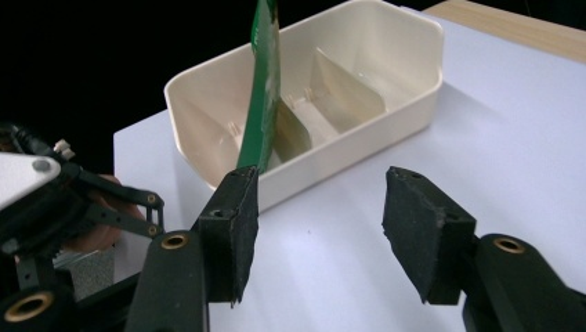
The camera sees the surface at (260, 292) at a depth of 23 cm.
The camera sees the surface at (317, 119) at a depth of 35 cm.
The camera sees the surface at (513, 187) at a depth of 23 cm.
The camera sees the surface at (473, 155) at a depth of 26 cm.
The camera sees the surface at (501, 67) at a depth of 34 cm.
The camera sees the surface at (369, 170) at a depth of 28 cm.
